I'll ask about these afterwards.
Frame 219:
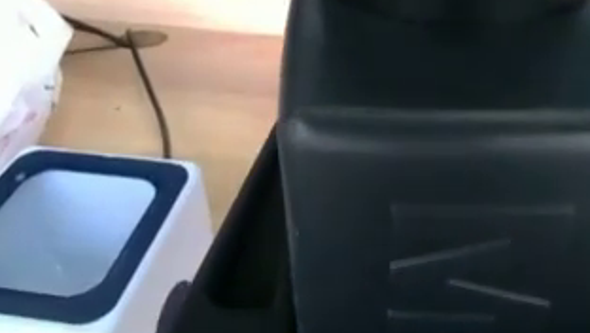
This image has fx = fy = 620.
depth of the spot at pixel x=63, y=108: 20.1 inches
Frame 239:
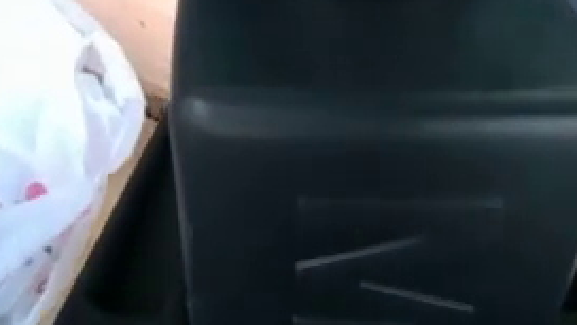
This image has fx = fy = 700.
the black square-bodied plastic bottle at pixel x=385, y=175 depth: 2.2 inches
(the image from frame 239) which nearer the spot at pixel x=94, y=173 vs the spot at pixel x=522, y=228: the spot at pixel x=522, y=228
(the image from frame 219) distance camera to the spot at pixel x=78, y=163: 12.0 inches
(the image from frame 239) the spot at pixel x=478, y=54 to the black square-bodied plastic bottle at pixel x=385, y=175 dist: 0.5 inches
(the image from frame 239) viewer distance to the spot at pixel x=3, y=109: 15.8 inches
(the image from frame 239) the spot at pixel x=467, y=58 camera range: 2.3 inches
